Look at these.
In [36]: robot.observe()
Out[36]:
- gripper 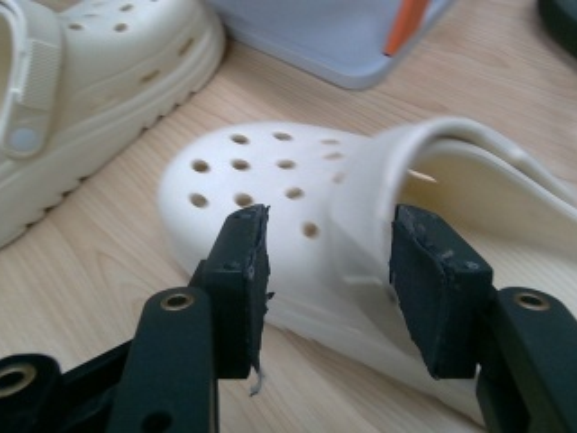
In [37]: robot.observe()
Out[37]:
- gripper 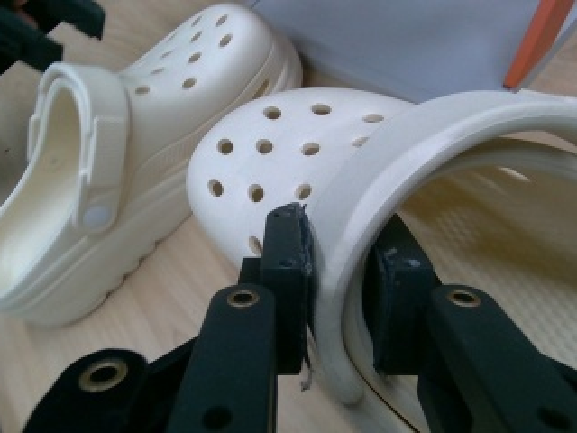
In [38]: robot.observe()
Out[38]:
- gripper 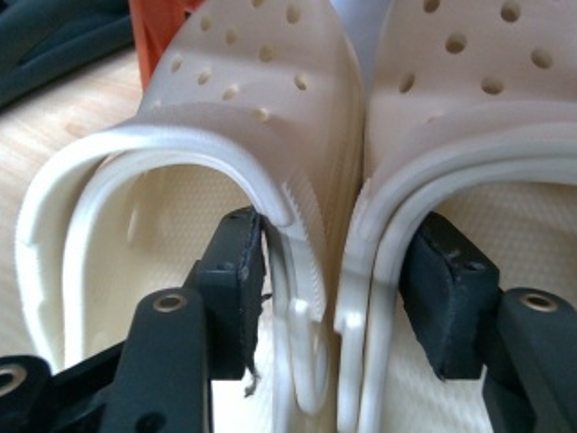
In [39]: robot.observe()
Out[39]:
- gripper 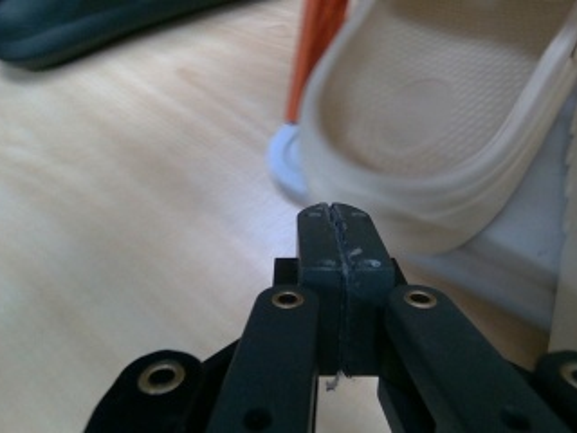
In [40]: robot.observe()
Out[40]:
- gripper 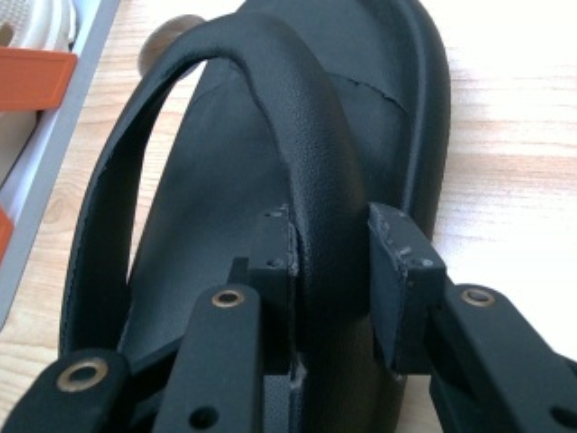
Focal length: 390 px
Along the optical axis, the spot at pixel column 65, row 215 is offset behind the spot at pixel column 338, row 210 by 12.7 centimeters.
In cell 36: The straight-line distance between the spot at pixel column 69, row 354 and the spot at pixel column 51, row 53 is 17.2 centimeters.
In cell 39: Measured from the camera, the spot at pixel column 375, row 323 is 7.8 centimeters away.
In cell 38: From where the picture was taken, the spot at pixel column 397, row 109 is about 11.6 centimeters away.
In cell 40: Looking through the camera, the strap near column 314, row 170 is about 8.9 centimeters away.
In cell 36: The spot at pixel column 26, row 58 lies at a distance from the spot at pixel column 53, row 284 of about 13.4 centimeters.
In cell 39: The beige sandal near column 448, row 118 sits 14.3 centimeters from the camera.
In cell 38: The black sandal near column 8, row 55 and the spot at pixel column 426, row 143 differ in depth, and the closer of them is the spot at pixel column 426, row 143.
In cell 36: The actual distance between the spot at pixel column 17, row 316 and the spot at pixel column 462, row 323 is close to 26.5 centimeters.
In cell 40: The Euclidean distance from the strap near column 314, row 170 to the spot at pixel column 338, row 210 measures 1.0 centimeters.
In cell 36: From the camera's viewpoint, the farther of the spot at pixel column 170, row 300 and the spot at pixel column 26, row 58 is the spot at pixel column 26, row 58.
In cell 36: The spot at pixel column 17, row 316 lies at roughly 24.3 centimeters from the camera.
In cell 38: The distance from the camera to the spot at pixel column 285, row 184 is 8.5 centimeters.
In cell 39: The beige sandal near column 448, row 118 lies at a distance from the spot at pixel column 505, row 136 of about 3.4 centimeters.
